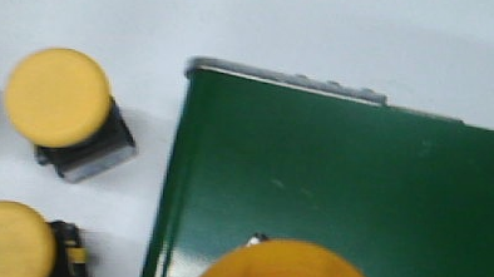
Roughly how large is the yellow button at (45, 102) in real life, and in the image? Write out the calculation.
Actual size ≈ 3.7 cm
Opposite edges: (12, 119), (102, 74)
Apparent size = √((102 − 12)² + (119 − 74)²) = 101 px
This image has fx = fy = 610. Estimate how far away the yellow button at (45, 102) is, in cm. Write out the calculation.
Distance from the camera = focal length × actual size ÷ apparent size = 610 × 3.7 ÷ 101 = 22.3 cm
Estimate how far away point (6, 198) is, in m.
0.294
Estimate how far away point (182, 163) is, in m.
0.238
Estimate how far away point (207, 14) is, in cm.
32.0
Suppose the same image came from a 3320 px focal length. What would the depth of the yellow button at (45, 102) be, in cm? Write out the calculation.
Distance from the camera = focal length × actual size ÷ apparent size = 3320 × 3.7 ÷ 101 = 121.6 cm
